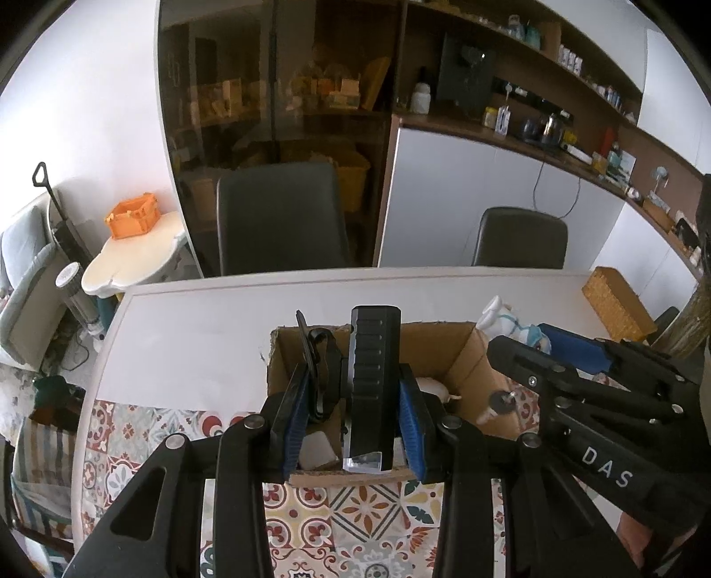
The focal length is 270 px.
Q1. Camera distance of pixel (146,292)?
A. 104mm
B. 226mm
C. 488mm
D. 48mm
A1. C

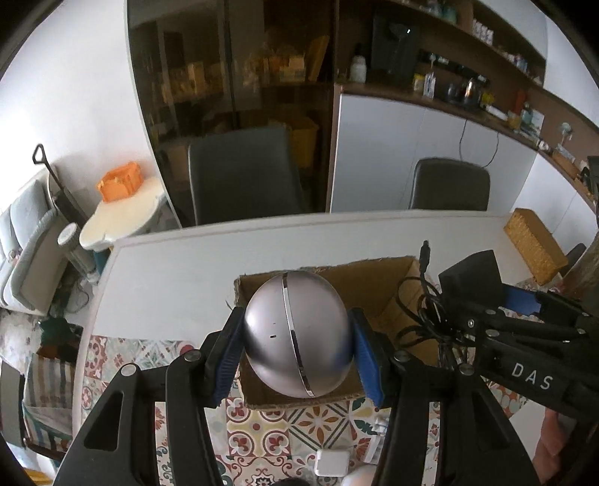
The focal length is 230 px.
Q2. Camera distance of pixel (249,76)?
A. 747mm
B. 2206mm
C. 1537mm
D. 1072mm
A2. A

